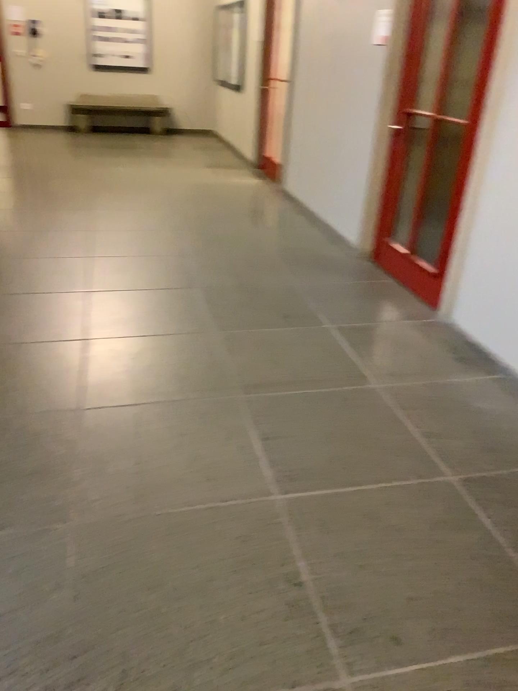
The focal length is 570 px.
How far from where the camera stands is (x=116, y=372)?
8.99 ft

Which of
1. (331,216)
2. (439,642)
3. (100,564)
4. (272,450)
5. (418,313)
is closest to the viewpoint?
(439,642)

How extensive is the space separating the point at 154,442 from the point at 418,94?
297 centimetres

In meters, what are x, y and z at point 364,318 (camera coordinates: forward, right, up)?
(3.48, 0.65, 0.12)

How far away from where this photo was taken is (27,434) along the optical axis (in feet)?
7.45

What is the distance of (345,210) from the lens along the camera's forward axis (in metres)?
4.69

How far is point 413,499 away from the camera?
2.06 meters

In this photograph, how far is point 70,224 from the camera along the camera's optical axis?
490 centimetres

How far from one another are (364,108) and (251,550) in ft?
11.6

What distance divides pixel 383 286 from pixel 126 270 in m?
1.80

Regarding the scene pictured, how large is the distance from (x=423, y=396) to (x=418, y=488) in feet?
2.24

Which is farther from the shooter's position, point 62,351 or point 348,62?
point 348,62

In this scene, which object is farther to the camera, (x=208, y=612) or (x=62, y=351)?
(x=62, y=351)

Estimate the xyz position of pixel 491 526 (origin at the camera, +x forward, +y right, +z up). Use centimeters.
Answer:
(197, 80, -65)

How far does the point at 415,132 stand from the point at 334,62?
125 centimetres

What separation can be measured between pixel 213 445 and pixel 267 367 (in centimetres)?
69

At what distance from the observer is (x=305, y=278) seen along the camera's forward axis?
405cm

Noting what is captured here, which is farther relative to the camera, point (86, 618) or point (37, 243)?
point (37, 243)

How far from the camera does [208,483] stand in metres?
2.09

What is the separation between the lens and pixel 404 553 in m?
1.84

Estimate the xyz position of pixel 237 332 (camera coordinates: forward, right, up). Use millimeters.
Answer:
(3223, -116, 33)

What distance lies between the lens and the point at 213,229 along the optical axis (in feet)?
16.3

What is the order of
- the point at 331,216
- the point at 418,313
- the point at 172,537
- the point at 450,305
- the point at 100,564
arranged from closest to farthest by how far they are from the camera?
1. the point at 100,564
2. the point at 172,537
3. the point at 450,305
4. the point at 418,313
5. the point at 331,216
